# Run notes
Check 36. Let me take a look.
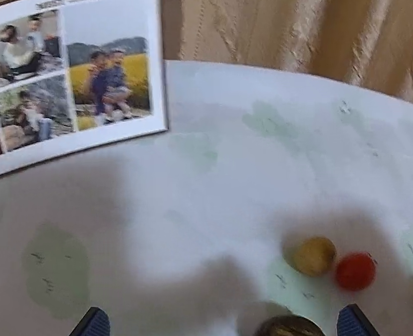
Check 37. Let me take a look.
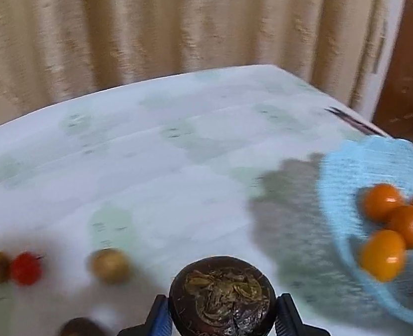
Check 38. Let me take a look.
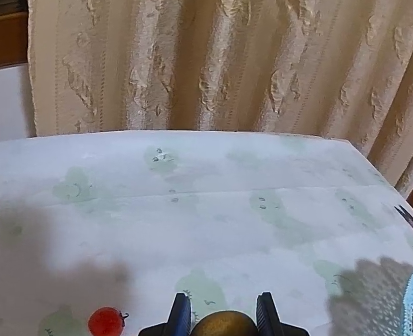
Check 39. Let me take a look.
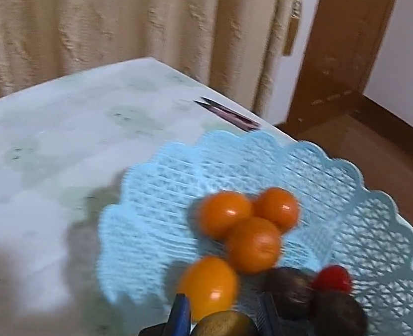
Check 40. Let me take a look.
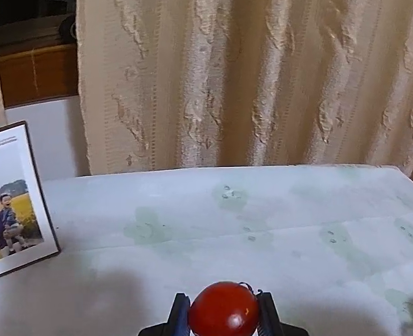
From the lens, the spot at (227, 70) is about 64 cm away.
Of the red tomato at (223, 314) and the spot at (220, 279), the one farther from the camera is the spot at (220, 279).
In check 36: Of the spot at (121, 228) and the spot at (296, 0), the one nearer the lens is the spot at (121, 228).
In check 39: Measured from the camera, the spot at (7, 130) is 34 cm away.
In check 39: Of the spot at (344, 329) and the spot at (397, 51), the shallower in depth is the spot at (344, 329).
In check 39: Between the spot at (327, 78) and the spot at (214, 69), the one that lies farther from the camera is the spot at (327, 78).
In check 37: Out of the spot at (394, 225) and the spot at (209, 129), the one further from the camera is the spot at (209, 129).
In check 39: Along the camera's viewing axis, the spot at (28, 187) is 27 cm out.
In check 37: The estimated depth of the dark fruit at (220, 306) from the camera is 10 cm.
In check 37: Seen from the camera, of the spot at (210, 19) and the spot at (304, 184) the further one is the spot at (210, 19).
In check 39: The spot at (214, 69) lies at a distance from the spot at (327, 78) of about 103 cm.
